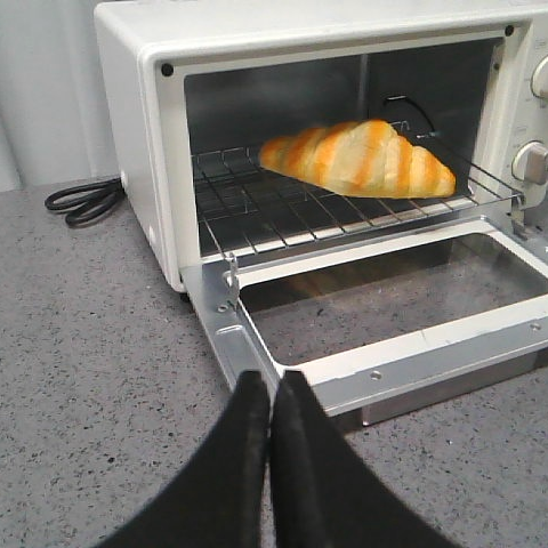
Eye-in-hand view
Measured across, the bread near (351, 159) comes to 2.2 in.
The distance between the lens and the bread near (351, 159) is 16.8 in.
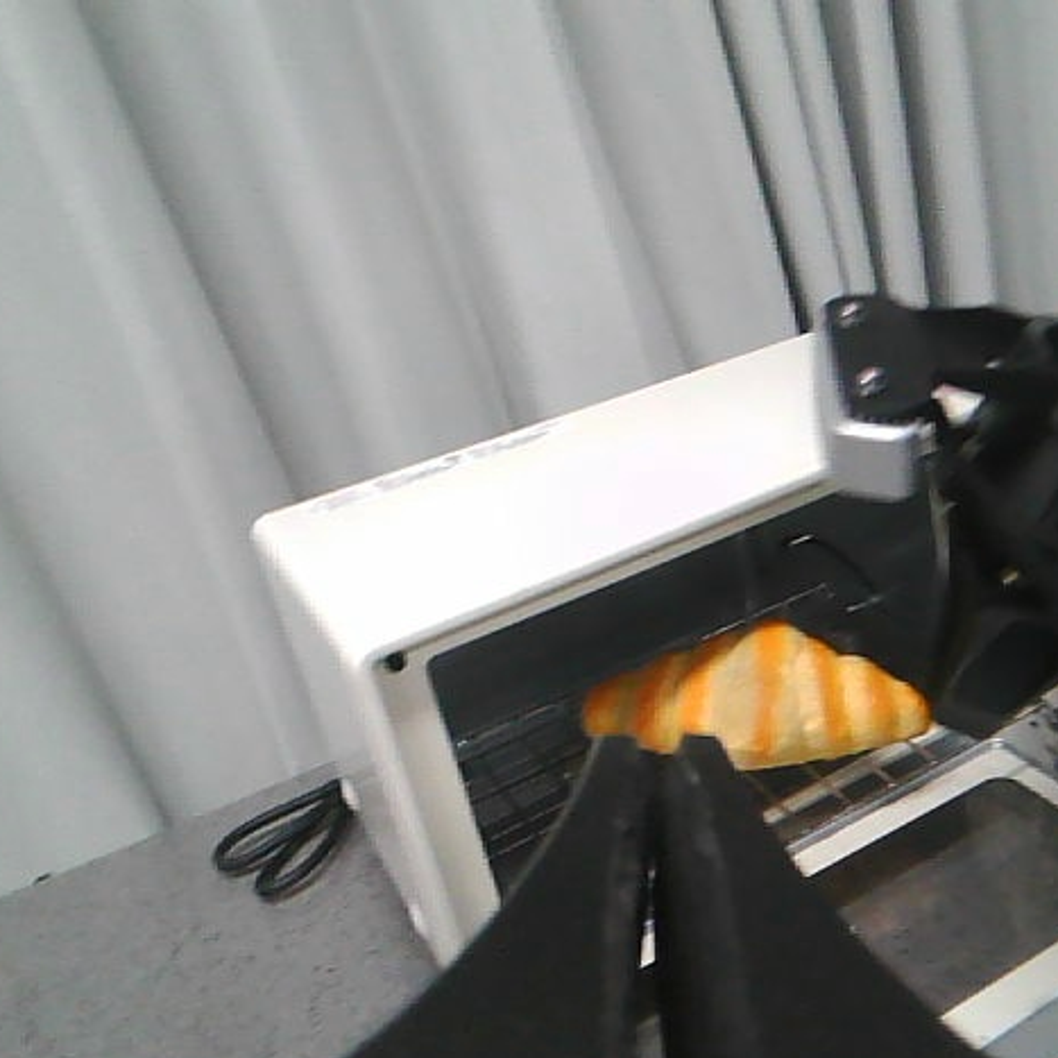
The distance between the lens and the bread near (769, 689) is 19.0 in.
